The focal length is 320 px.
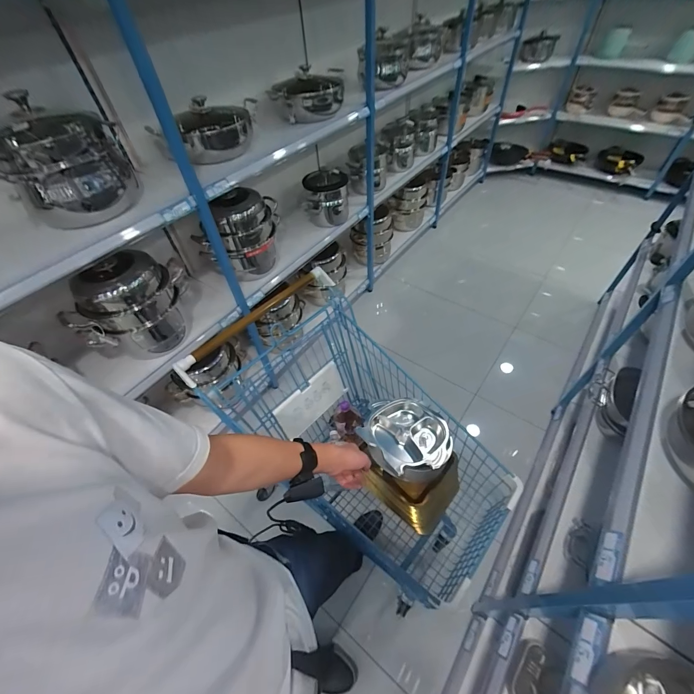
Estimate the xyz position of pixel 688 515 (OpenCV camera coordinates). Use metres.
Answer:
(0.591, 0.292, 0.562)

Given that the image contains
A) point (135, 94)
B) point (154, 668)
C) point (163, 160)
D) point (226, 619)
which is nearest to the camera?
point (154, 668)

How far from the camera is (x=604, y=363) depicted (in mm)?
1217

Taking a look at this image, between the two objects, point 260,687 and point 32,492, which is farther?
point 260,687

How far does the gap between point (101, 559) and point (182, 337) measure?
117.3cm

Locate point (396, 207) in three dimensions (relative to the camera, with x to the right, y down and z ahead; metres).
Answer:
(0.335, -0.938, 2.191)

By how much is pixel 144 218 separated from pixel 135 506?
92.0 cm

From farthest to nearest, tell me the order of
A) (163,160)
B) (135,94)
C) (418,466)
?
1. (163,160)
2. (135,94)
3. (418,466)

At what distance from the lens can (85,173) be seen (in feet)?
2.712

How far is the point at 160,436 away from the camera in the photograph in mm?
318

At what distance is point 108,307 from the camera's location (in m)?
0.994

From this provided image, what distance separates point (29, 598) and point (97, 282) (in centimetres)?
101.8

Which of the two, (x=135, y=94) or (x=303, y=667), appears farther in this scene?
(x=135, y=94)

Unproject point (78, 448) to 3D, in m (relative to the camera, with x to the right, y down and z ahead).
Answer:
(-0.188, 0.071, 0.228)

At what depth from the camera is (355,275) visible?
2156 millimetres

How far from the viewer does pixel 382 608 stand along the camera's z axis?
1.248 meters

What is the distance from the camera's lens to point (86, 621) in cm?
19.1

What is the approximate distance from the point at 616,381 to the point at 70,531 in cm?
130.9

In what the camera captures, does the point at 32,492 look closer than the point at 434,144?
Yes

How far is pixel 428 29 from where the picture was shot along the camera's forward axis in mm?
1704

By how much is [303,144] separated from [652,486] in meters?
1.420

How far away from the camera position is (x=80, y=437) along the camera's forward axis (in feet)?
0.766

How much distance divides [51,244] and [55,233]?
35 mm
